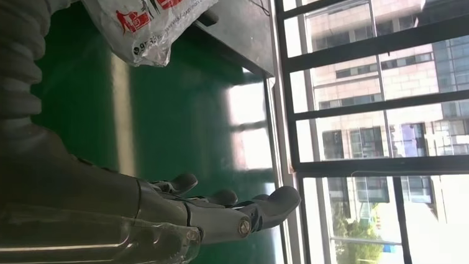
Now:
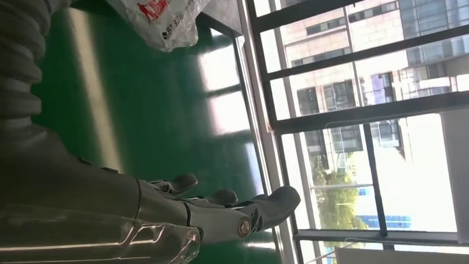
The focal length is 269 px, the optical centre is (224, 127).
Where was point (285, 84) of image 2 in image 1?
[311, 125]
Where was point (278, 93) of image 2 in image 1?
[303, 134]
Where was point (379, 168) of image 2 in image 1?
[407, 224]
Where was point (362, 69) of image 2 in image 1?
[392, 117]
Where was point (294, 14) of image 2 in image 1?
[325, 58]
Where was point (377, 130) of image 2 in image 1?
[407, 183]
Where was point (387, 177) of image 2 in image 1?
[417, 236]
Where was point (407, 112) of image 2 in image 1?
[442, 167]
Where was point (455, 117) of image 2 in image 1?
out of view
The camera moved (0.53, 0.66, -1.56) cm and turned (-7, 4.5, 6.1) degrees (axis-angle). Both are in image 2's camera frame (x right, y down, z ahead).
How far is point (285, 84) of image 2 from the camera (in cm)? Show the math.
Match in image 1: (311, 125)
Lens distortion: small
With the camera's turn undone = (311, 125) rotated by (7, -4.5, -6.1) degrees = (287, 84)
Shift in x = 287 - 285 = 2 px, too small to triangulate
Depth ~ 310.8 cm
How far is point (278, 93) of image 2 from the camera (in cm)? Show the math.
Match in image 1: (303, 134)
Lens distortion: small
With the camera's turn undone = (303, 134) rotated by (7, -4.5, -6.1) degrees = (279, 94)
Shift in x = 279 - 278 = 1 px, too small to triangulate
Depth ~ 305.5 cm
